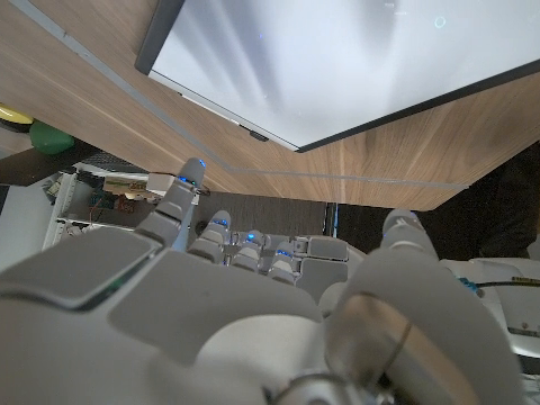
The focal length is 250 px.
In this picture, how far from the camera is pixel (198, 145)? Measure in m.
0.447 meters

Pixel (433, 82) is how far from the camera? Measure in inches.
7.6 inches

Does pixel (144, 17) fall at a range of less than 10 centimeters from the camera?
no

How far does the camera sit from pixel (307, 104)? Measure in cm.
24.8 centimeters

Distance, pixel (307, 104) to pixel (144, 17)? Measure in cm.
14.7 centimeters

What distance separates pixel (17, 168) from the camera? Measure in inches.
24.8 inches

